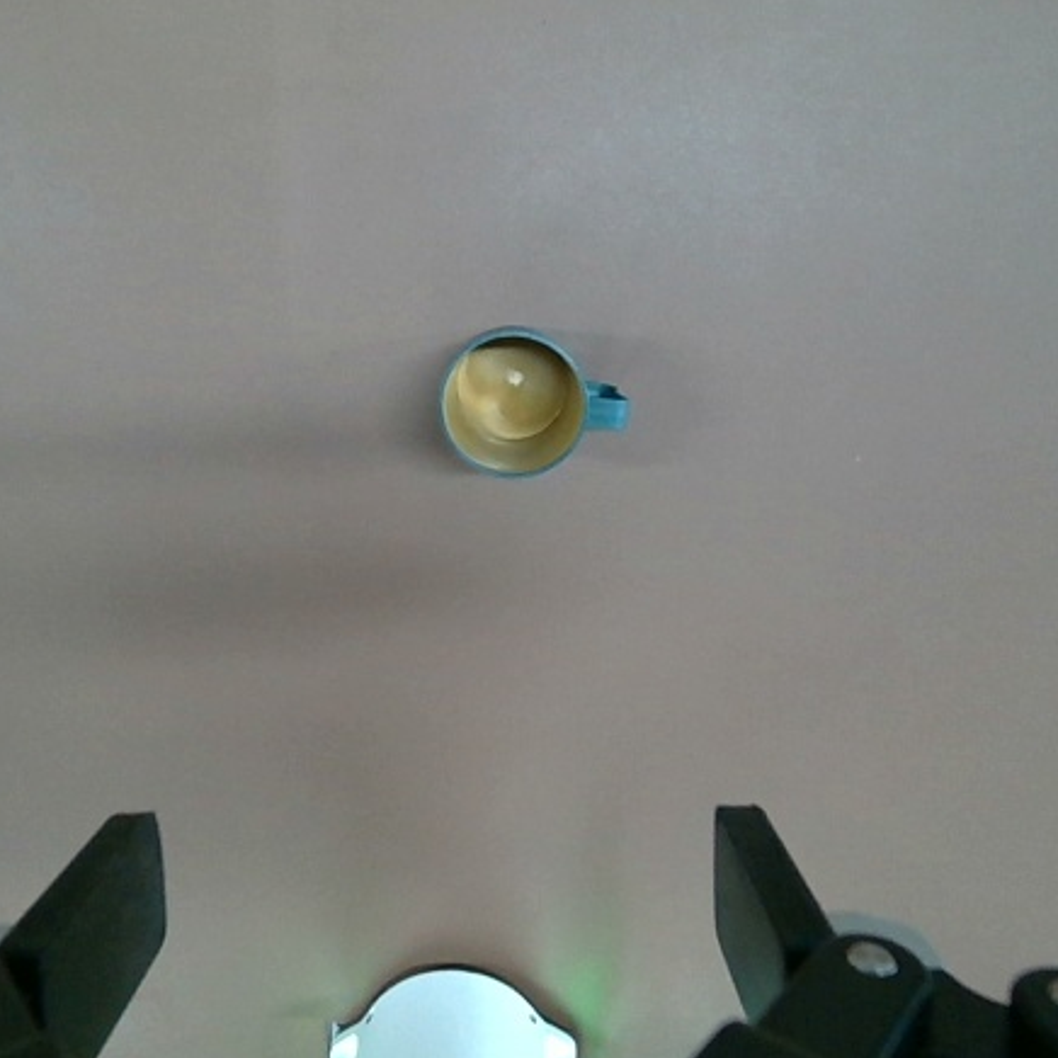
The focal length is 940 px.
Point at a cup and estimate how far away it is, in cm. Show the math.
Location: (520, 406)
Opposite edges: (454, 358), (571, 448)
Size in pixels = sqrt((571 - 454)**2 + (448 - 358)**2) = 148 px
Physical size ~ 9.7 cm
Distance from the camera = focal length * physical size / size in pixels = 940 * 9.7 / 148 = 61.6 cm
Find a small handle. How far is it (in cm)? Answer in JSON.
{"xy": [605, 406], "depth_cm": 57.4}
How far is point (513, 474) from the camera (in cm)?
59.2
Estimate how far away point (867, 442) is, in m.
0.61
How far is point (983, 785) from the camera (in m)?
0.66
